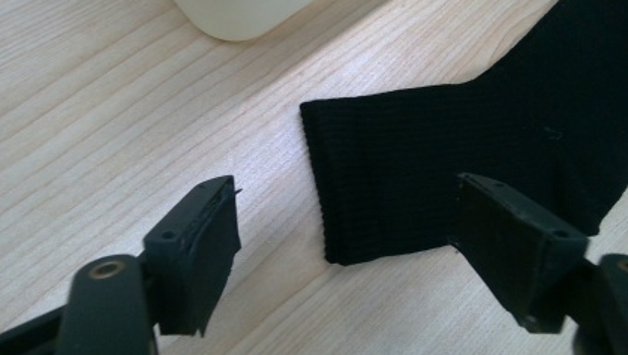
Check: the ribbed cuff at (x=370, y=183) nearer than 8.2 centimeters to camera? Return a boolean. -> false
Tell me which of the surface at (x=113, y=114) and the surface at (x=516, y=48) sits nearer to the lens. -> the surface at (x=113, y=114)
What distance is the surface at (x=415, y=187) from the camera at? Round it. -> 15 centimeters
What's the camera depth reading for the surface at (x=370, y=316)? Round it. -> 14 centimeters
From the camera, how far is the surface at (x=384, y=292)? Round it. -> 14 centimeters
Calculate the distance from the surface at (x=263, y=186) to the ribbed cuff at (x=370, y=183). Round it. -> 5 centimeters
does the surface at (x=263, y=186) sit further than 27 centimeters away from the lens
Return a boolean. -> false
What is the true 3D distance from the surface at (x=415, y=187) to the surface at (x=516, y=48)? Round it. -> 10 centimeters
